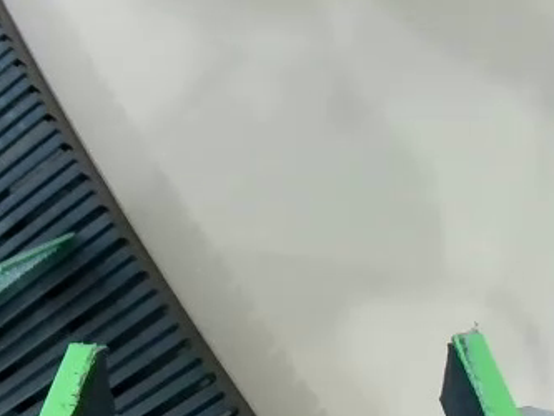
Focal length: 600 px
Roughly how far is the spot at pixel (92, 292) from the spot at pixel (285, 237) in the actual scene?
Options: 48 millimetres | 84 millimetres | 145 millimetres | 252 millimetres
84 millimetres
Report the depth value at the spot at pixel (296, 282).
Options: 249 millimetres | 520 millimetres
249 millimetres
Measure how far the spot at pixel (135, 353) and the spot at pixel (296, 282) are from each other.
Options: 37 millimetres | 19 millimetres | 73 millimetres
73 millimetres
